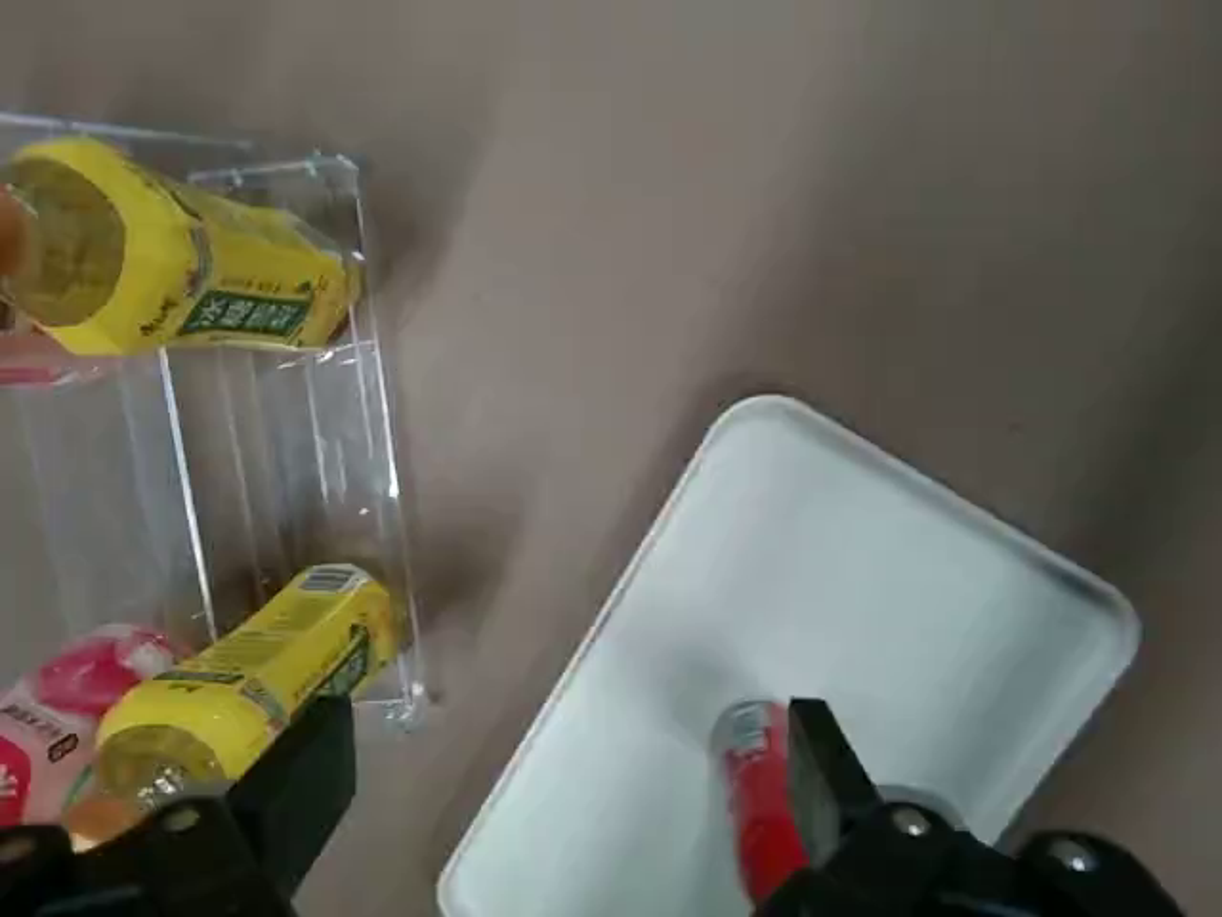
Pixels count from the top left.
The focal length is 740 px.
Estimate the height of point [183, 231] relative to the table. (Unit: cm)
16cm.

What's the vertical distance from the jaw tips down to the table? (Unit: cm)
26cm.

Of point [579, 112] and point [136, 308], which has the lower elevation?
Point [579, 112].

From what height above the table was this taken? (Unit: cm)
41cm.

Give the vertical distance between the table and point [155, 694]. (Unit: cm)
17cm.

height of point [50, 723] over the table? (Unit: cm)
16cm.

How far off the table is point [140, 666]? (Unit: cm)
11cm.

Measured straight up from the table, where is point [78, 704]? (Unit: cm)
14cm.

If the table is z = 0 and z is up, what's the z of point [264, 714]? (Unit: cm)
16cm.

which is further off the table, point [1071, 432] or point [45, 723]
Point [45, 723].

